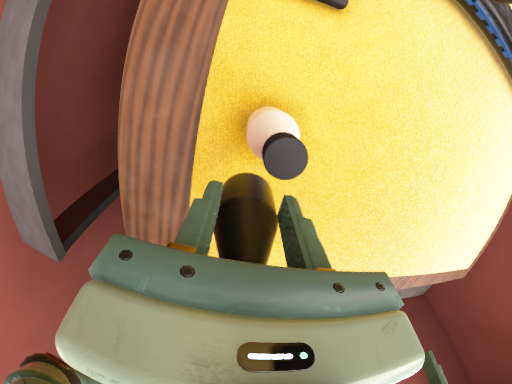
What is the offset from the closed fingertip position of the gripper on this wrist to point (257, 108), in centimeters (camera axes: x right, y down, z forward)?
(0.6, -12.6, 12.4)

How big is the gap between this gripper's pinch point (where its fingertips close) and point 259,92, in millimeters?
185

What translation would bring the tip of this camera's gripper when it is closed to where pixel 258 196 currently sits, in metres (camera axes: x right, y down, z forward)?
(0.005, -0.002, 0.000)

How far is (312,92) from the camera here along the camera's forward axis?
0.27 m

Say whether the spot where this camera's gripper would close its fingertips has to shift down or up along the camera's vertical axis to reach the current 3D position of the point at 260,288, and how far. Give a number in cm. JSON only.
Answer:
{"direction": "down", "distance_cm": 2.3}

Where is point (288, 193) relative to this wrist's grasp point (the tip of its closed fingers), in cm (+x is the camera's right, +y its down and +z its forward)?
(5.8, -0.3, 18.8)

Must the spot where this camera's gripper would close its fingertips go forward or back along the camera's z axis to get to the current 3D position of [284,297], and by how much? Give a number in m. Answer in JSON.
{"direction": "back", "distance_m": 0.098}

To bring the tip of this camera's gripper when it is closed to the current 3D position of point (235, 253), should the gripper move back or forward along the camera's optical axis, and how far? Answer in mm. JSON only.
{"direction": "back", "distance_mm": 38}

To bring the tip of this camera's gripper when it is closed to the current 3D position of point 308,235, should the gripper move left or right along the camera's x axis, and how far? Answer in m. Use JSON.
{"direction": "right", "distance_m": 0.033}

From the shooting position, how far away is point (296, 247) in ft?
0.34

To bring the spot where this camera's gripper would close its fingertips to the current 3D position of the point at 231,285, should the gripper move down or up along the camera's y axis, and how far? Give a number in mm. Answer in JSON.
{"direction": "down", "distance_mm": 21}

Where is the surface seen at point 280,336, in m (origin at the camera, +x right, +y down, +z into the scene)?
(0.006, 0.036, 0.042)

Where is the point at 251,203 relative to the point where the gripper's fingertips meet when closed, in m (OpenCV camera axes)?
(0.000, 0.002, -0.010)

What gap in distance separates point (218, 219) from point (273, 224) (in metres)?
0.04

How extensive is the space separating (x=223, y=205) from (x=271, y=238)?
4.2 centimetres

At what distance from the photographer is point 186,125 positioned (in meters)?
0.29

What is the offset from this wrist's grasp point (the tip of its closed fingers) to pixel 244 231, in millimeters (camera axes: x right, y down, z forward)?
(-4, 19, -28)

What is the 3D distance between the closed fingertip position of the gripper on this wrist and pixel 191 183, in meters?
0.20

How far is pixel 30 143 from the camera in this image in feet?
0.60

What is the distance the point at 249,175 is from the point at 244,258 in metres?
0.09
